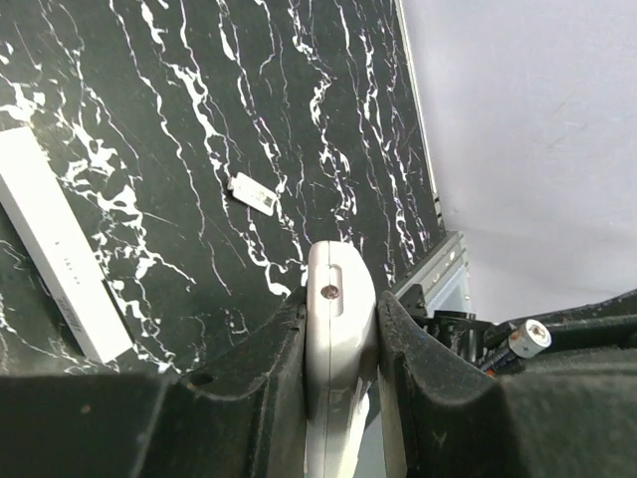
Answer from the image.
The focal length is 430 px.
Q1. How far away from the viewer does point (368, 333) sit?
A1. 11.4 cm

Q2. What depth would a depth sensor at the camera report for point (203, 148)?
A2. 38.2 cm

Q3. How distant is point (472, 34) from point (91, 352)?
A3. 65.3 cm

